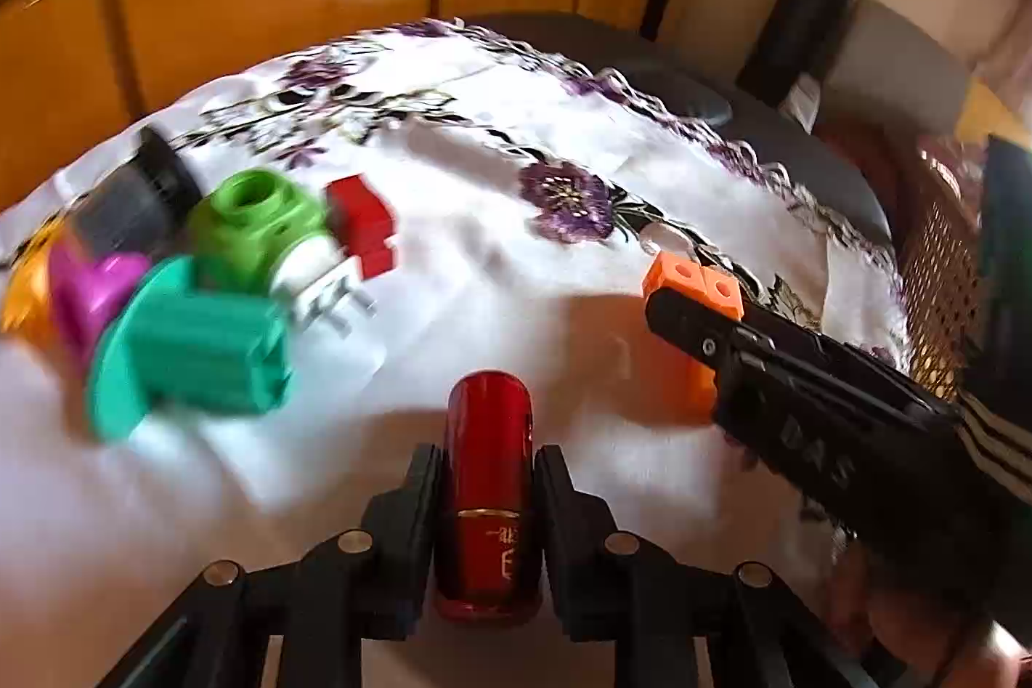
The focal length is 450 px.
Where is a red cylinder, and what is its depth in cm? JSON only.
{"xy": [486, 545], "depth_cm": 8.9}
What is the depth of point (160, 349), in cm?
11.0
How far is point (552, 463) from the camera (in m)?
0.106
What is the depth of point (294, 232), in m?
0.144
